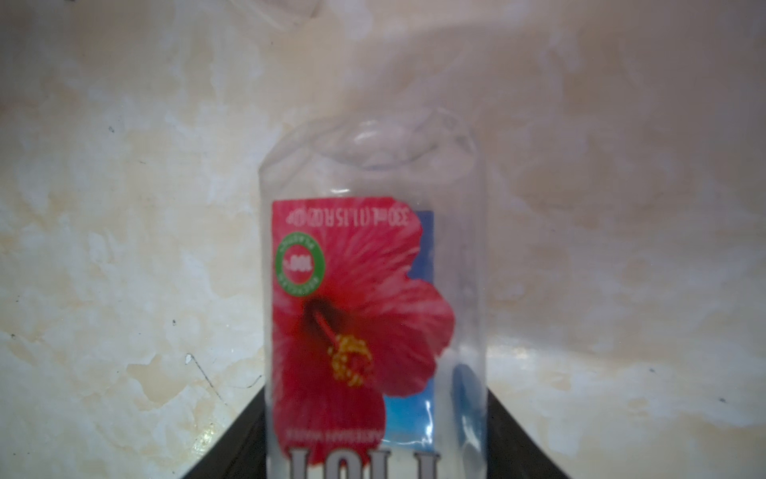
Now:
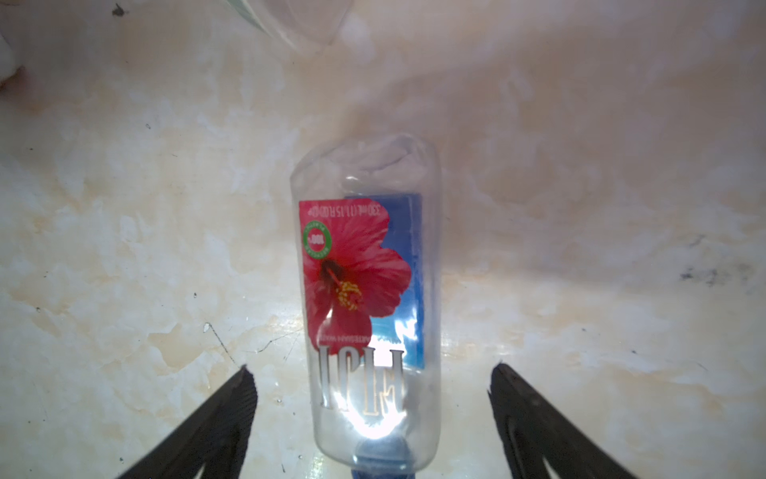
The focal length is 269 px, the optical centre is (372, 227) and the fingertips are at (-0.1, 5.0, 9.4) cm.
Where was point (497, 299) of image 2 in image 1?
[535, 331]
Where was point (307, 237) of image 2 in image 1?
[283, 260]
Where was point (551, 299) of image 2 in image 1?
[607, 331]
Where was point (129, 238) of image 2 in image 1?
[100, 258]
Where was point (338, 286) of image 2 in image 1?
[333, 344]
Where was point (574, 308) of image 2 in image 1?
[639, 344]
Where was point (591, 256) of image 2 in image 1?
[662, 277]
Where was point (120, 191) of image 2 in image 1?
[87, 206]
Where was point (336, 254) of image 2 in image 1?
[333, 288]
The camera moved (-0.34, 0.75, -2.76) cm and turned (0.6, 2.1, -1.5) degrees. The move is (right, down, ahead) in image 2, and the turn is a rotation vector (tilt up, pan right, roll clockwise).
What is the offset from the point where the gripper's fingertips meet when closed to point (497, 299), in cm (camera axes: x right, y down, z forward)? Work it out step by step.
Match in image 1: (535, 331)
Lens distortion: small
With the camera's turn undone = (535, 331) rotated by (-0.6, -2.1, 1.5) degrees = (520, 336)
Shift in y = 336 − 299 = 37 px
Pixels from centre = 336 − 227 = 109 px
Depth = (focal length × move down − pixels from centre × move ahead) / shift = (269 × 0.75 − 109 × (-2.76)) / 37 = (201.75 − (-300.84)) / 37 = 502.59 / 37 = 13.6 cm
Right of the camera ≈ 6.4 cm
Down from the camera ≈ 3.5 cm
Offset = (right, down, depth) − fingertips = (6.4, 3.5, 13.6) − (-0.1, 5.0, 9.4) = (6.5, -1.5, 4.2) cm
Would closing now pinch that exact spot? no
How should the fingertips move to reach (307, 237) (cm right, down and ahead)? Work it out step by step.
Match in image 1: (283, 260)
Lens distortion: small
With the camera's turn undone = (283, 260) rotated by (-0.6, -2.1, 1.5) degrees = (271, 261)
Shift in x = 271 − 307 = -36 px
Pixels from centre = 271 − 372 = -101 px
Depth = (focal length × move right − pixels from centre × move ahead) / shift = (269 × (-0.34) − (-101) × (-2.76)) / (-36) = (-91.46 − 278.76) / (-36) = -370.22 / (-36) = 10.3 cm
Right of the camera = (x − centre x) × depth / focal length = (307 − 372) × 10.3 / 269 = -2.5 cm
Down from the camera = (y − centre y) × depth / focal length = (237 − 227) × 10.3 / 269 = 0.4 cm
Offset = (right, down, depth) − fingertips = (-2.5, 0.4, 10.3) − (-0.1, 5.0, 9.4) = (-2.4, -4.6, 0.9) cm
Would closing now pinch that exact spot? no
